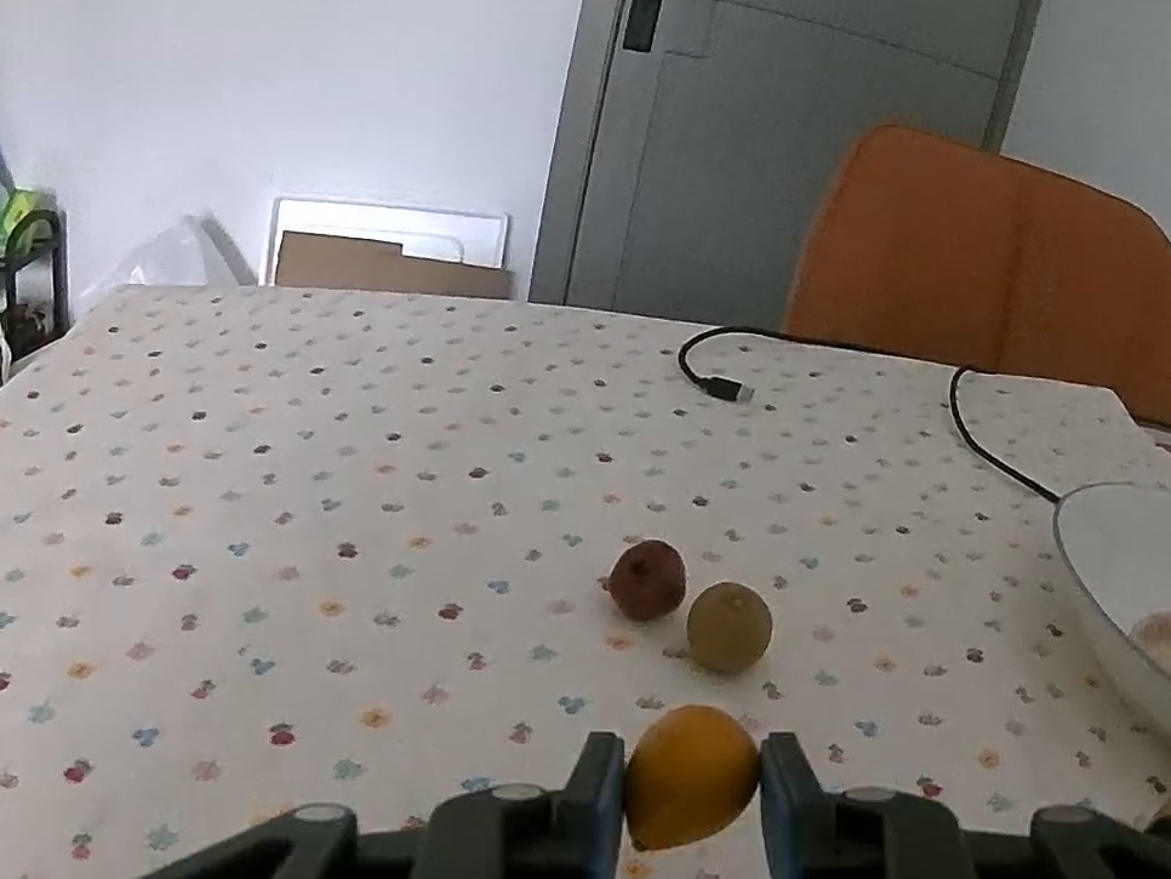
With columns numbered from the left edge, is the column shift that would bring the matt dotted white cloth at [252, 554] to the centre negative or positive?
positive
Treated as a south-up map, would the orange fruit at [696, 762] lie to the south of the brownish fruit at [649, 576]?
no
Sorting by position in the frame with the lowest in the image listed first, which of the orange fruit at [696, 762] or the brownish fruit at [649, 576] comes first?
the orange fruit
